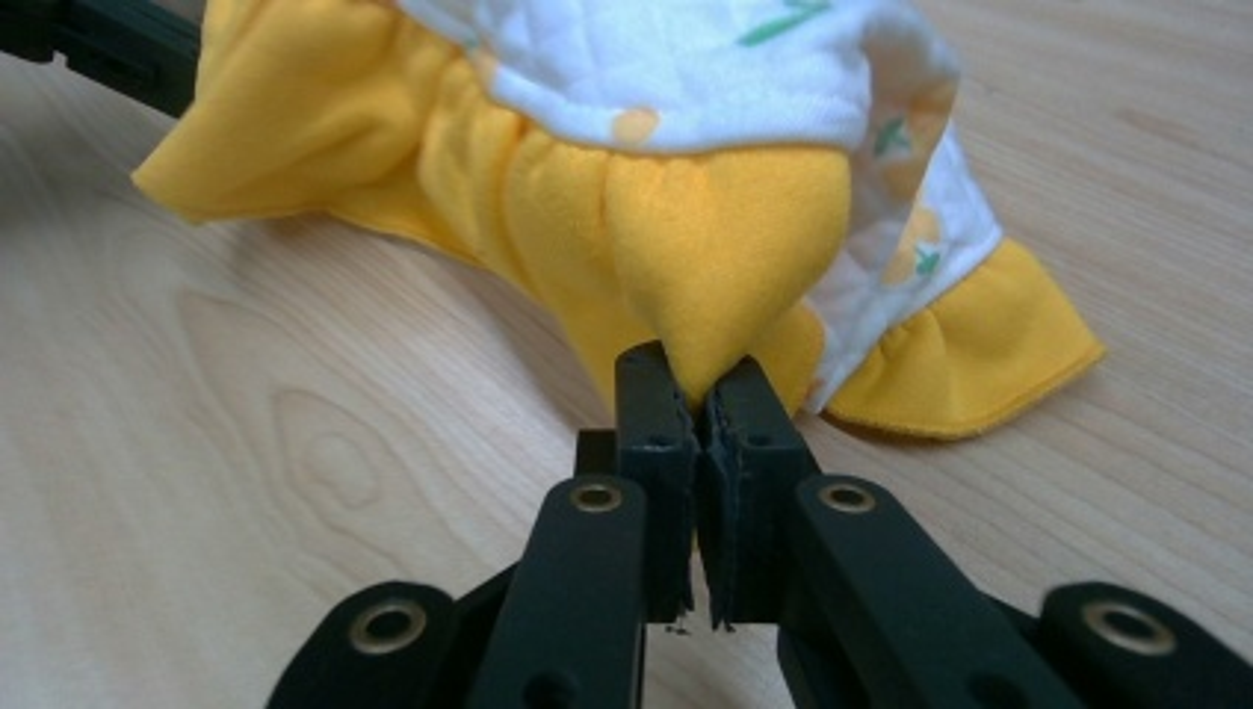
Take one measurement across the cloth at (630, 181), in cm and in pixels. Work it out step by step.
Physical size ≈ 19.1 cm
Opposite edges: (182, 124), (997, 229)
Size in pixels = √((997 - 182)² + (229 - 124)²) = 822 px
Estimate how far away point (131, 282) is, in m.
0.20
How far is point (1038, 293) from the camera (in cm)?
14.3
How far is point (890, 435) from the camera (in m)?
0.14
